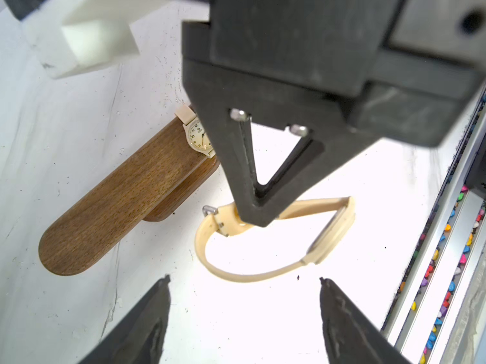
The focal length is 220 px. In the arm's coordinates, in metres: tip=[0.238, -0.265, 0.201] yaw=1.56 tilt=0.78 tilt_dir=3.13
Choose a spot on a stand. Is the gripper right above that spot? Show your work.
Stand: at (118, 199)
Spot straight below the gripper: (249, 259)
Offset right in the image ≈ -0.121 m
Offset up in the image ≈ 0.056 m
Image right, in the arm's axes = (cos(yaw), sin(yaw)) = (cos(1.56), sin(1.56)) = (0.011, 1.000)
Image up, in the arm's axes = (-sin(yaw), cos(yaw)) = (-1.000, 0.011)
Move = offset right * image right + offset up * image up = -0.121 * (0.011, 1.000) + 0.056 * (-1.000, 0.011) = (-0.057, -0.120) m
Target = tip + move = (0.238, -0.265) + (-0.057, -0.120) = (0.181, -0.385) m
Distance to move = sqrt((-0.057)^2 + (-0.120)^2) = 0.133 m
Lined up (within 0.02 m)? 0.133 >= 0.02, so no
